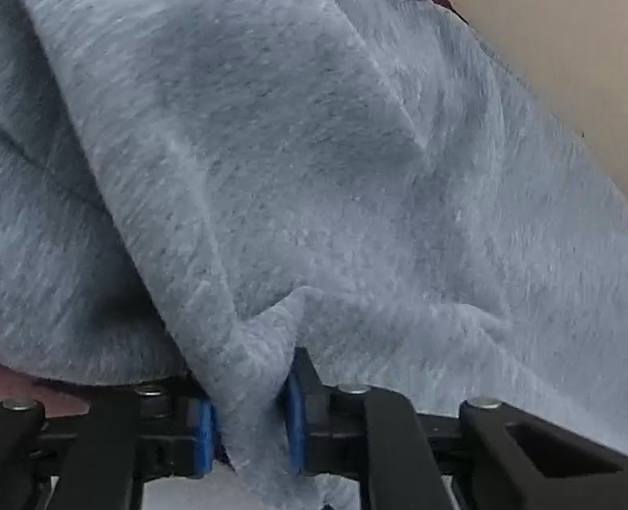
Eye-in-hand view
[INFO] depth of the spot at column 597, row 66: 14.0 inches.
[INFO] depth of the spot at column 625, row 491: 2.6 inches.
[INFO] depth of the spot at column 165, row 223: 4.7 inches.
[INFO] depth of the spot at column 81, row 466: 2.9 inches.
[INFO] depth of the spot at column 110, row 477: 2.8 inches.
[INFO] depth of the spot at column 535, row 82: 15.0 inches.
